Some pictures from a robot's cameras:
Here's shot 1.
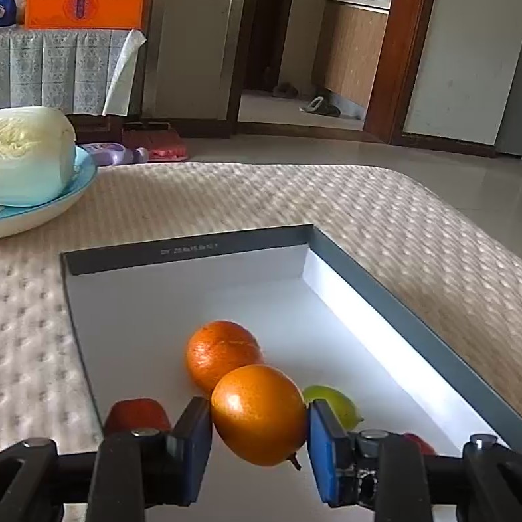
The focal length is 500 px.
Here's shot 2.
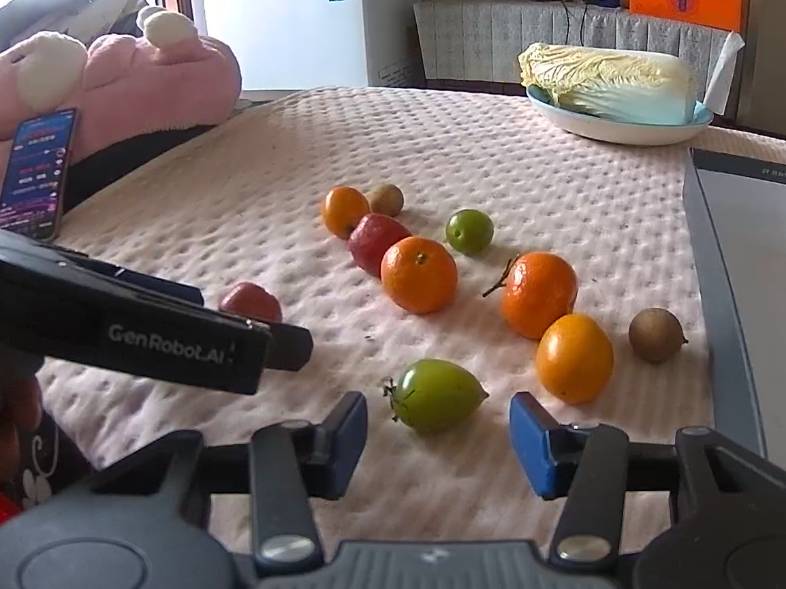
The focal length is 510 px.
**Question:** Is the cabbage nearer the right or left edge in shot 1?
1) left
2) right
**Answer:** 1

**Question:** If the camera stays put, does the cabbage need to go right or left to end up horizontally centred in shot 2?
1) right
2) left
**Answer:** 2

